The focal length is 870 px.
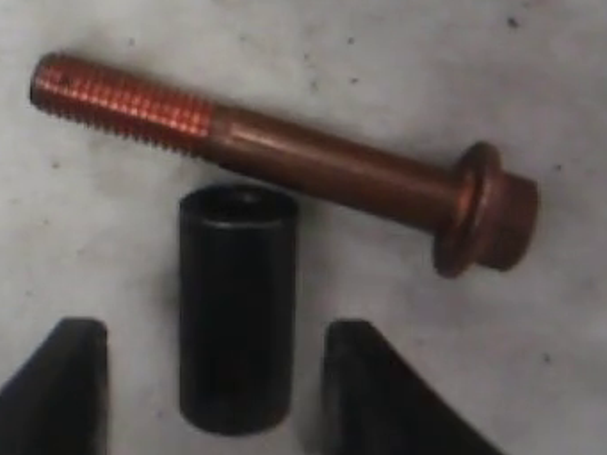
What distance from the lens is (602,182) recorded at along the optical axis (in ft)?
0.456

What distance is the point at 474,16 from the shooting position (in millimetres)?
128

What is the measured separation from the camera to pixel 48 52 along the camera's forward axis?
0.413ft

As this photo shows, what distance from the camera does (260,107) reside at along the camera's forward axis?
131 mm

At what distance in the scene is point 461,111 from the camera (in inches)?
5.25

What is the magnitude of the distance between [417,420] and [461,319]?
0.055 metres

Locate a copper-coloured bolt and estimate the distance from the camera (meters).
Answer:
(308, 166), 0.125 meters

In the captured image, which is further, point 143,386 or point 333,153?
point 143,386

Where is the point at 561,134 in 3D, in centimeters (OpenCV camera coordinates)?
(3.9, -1.4, 13.6)

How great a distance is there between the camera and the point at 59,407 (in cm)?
9.1

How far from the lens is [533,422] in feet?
0.505

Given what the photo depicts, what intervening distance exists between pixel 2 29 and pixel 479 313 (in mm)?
87

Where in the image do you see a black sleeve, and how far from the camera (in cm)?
[237,308], 12.7 cm

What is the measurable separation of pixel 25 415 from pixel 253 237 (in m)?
0.044

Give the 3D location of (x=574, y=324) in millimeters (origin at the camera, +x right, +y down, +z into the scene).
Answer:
(43, 15, 148)

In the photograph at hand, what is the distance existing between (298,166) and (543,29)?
0.042 metres

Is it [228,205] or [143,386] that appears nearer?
[228,205]

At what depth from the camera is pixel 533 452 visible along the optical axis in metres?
0.156
